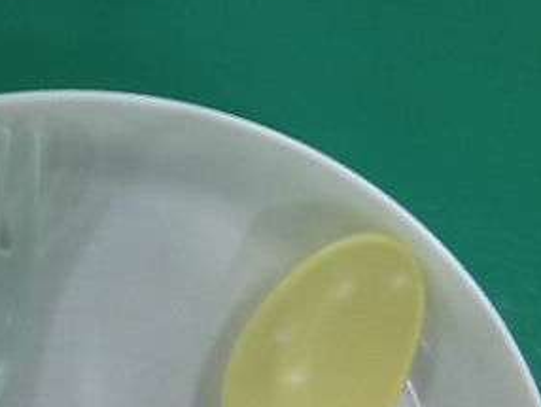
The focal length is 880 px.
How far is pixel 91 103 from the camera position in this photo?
5.75 inches

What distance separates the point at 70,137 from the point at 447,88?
77mm

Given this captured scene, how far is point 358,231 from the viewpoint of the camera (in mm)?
167

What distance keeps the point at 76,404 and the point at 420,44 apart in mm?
98

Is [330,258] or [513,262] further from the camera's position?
[513,262]

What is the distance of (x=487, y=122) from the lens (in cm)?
18.6

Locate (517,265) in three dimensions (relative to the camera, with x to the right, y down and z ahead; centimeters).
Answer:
(5.0, 1.3, 19.2)

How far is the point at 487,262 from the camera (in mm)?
190

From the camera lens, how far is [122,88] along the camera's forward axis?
0.167 meters

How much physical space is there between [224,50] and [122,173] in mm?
32

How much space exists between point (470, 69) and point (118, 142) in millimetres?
74

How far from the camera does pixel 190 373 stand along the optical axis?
172mm

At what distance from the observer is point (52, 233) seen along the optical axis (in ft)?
0.526

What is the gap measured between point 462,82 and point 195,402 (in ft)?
0.272

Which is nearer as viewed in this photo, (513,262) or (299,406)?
(299,406)

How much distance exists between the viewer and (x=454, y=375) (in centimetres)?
17.7

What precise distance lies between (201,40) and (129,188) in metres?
0.032

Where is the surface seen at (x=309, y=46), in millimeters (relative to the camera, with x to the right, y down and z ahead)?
(8, -31, 175)

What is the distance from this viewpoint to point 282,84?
0.175 metres

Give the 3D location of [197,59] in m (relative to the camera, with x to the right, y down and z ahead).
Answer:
(-0.014, -0.028, 0.170)
